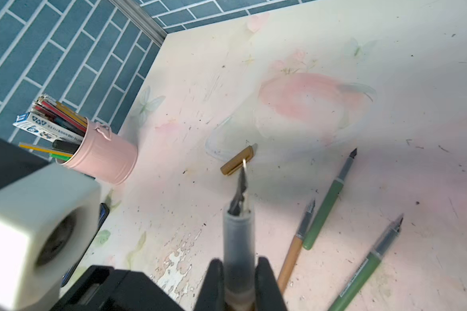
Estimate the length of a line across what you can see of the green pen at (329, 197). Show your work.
True span ≈ 12.3 cm
Edge pixels: (304, 248), (355, 148)
Apparent span = √((355 - 304)² + (248 - 148)²) = 112 px
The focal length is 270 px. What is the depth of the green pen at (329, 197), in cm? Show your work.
Distance from the camera = focal length × true span / apparent span = 270 × 12.3 / 112 = 29.7 cm
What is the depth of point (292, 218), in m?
0.33
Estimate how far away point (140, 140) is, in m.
0.58
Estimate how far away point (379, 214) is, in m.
0.28
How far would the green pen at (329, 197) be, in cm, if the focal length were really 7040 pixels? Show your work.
Distance from the camera = focal length × true span / apparent span = 7040 × 12.3 / 112 = 773.1 cm
